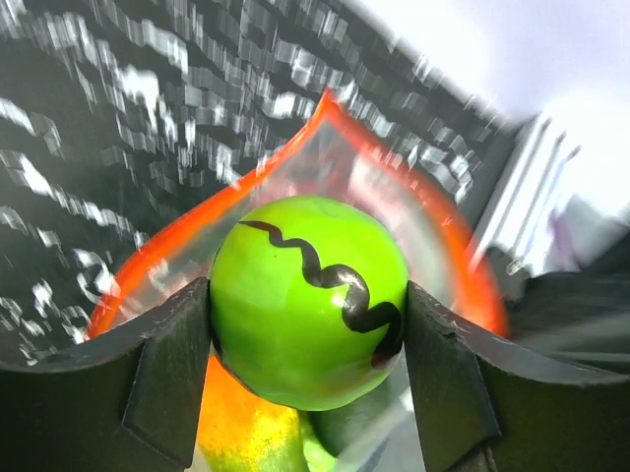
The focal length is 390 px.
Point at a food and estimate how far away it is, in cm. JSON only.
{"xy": [309, 275], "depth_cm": 12.2}
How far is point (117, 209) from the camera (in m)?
0.335
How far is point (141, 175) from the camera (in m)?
0.347
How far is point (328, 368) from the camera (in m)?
0.123
